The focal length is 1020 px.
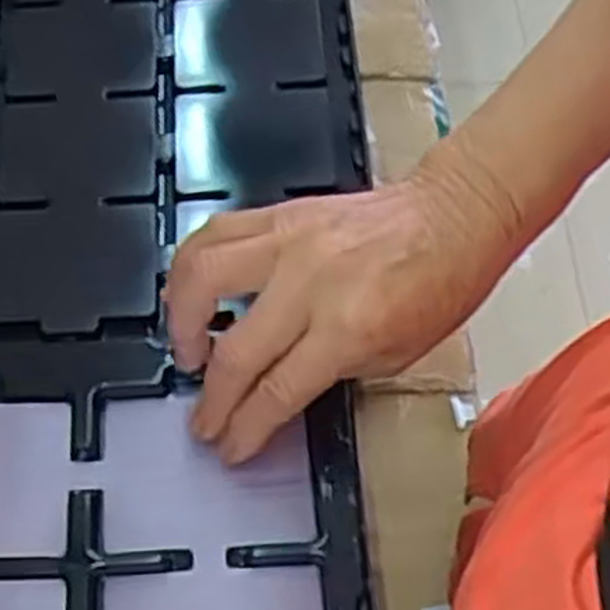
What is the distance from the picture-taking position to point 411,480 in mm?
540

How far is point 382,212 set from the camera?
412 millimetres

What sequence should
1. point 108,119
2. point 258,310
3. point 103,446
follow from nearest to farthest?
point 258,310 → point 103,446 → point 108,119

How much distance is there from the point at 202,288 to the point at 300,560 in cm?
11.8

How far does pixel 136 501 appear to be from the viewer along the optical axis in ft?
1.399

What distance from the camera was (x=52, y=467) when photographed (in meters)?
0.430

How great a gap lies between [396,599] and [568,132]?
246 millimetres

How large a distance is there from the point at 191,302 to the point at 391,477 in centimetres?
18.8

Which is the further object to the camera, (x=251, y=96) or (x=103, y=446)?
(x=251, y=96)

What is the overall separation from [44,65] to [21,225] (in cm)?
12.1

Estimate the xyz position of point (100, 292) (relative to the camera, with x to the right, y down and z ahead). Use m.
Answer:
(-0.112, -0.007, 0.554)

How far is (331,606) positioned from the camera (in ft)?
1.307

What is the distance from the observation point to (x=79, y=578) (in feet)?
1.335

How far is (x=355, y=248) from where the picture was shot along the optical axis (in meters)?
0.393

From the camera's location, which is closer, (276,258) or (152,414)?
(276,258)

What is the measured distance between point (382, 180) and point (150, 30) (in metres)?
0.178

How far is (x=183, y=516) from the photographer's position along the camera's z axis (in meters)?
0.422

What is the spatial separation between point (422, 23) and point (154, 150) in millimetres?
236

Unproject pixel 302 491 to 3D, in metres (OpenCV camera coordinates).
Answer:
(-0.001, 0.078, 0.423)

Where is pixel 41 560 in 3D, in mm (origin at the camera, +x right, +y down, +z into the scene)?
(-109, 106, 410)

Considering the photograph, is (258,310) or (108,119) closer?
(258,310)

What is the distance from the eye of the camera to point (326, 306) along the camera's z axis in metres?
0.388

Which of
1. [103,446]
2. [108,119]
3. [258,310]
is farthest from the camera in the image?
[108,119]
